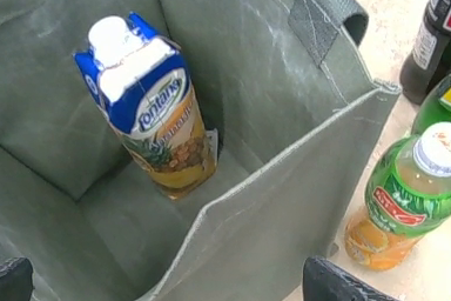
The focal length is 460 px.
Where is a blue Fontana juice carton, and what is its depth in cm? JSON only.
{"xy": [134, 69], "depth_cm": 32.7}
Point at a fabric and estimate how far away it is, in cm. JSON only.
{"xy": [277, 84], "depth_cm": 31.9}
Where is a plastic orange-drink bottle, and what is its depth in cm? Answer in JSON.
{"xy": [414, 187], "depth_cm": 30.3}
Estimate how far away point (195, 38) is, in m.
0.410
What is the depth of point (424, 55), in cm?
46.7
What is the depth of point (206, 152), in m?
0.490
